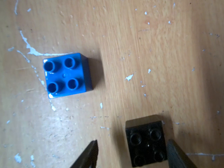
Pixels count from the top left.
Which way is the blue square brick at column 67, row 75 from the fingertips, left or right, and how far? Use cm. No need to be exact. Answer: Seen from the wrist camera, the blue square brick at column 67, row 75 is offset from the fingertips by 5 centimeters left.
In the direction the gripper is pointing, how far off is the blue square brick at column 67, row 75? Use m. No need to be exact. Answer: Looking down the gripper's axis, the fingertips are behind the blue square brick at column 67, row 75 by 0.02 meters.
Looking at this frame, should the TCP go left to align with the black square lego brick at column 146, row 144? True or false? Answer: False.
